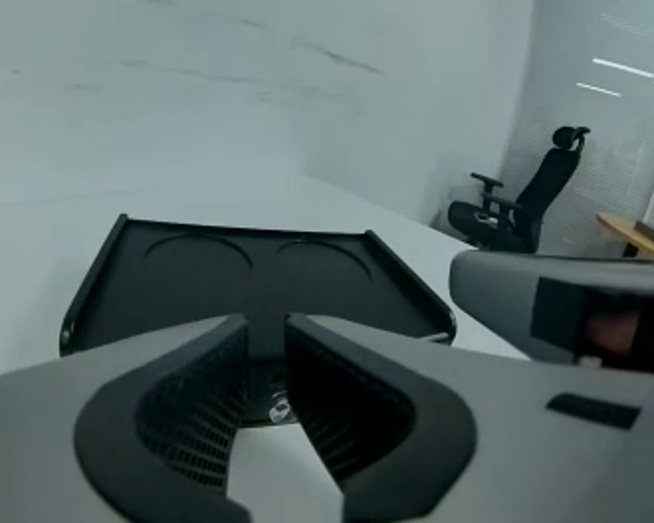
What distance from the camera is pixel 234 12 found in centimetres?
34.4

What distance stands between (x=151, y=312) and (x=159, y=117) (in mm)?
342

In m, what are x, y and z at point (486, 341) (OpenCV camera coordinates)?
(0.178, 0.095, 0.339)

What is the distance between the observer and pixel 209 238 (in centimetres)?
22.8

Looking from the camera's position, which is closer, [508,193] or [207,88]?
[207,88]

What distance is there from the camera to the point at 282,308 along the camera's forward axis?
190 mm

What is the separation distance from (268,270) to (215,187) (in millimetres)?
328

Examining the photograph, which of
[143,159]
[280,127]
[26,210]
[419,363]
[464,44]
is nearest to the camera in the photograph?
[419,363]

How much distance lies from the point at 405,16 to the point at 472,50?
1030mm

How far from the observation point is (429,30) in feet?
2.91

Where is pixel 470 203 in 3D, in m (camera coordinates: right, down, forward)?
(1.138, -0.411, 2.288)

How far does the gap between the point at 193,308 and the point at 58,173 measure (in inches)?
12.61

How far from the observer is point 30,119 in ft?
0.72

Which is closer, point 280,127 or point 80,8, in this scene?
point 80,8

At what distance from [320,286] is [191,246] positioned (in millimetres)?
100

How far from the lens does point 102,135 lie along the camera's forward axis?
0.30 m

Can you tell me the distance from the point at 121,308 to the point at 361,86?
2.553 feet

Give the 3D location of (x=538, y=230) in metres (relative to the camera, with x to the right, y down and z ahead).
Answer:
(1.301, -0.121, 1.731)

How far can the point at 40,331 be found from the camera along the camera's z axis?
172 mm

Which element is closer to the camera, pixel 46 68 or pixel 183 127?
pixel 46 68

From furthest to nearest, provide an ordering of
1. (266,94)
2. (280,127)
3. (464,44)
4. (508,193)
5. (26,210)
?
(508,193), (464,44), (280,127), (266,94), (26,210)

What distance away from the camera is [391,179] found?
3.787ft

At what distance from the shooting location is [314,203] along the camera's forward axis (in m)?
0.54
